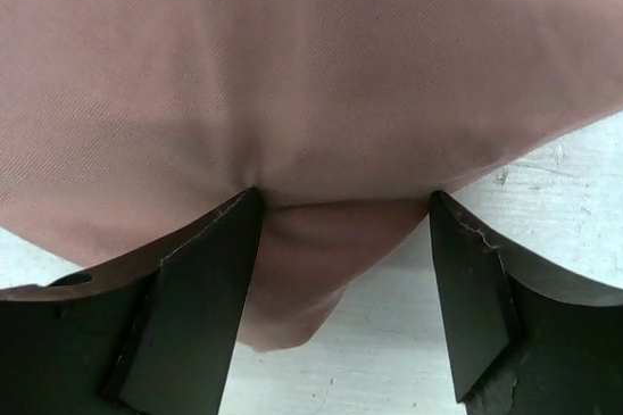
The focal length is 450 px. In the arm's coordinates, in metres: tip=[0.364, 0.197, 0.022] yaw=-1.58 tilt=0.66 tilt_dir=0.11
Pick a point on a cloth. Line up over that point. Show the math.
Cloth: pixel (342, 43)
Where the gripper would land: (345, 203)
Offset right in the picture ≈ 0.002 m
Offset up in the picture ≈ 0.052 m
Picture right, in the arm's axes = (cos(yaw), sin(yaw)) = (cos(-1.58), sin(-1.58)) = (-0.009, -1.000)
Picture up, in the arm's axes = (-sin(yaw), cos(yaw)) = (1.000, -0.009)
Move = offset right × picture right + offset up × picture up = 0.002 × (-0.009, -1.000) + 0.052 × (1.000, -0.009) = (0.052, -0.002) m
New position = tip + move = (0.364, 0.197) + (0.052, -0.002) = (0.416, 0.195) m
Length of the move = √(0.052² + (-0.002)²) = 0.052 m
Lined up to begin with (within 0.02 m)? 0.052 ≥ 0.02, so no
